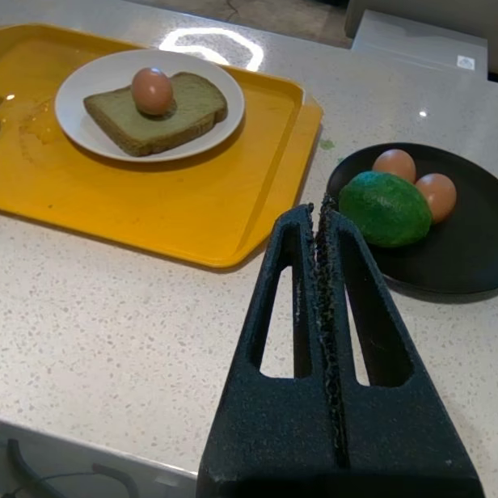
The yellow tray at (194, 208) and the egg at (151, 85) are 140 millimeters apart.
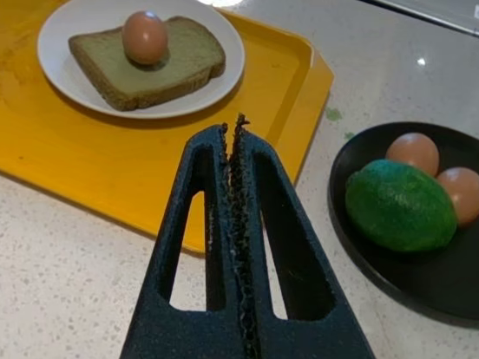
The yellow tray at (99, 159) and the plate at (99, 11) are 191 millimeters apart.
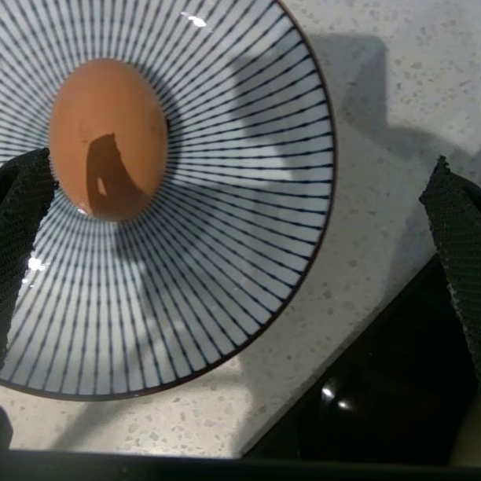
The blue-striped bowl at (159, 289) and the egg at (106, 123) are 78 millimeters apart.
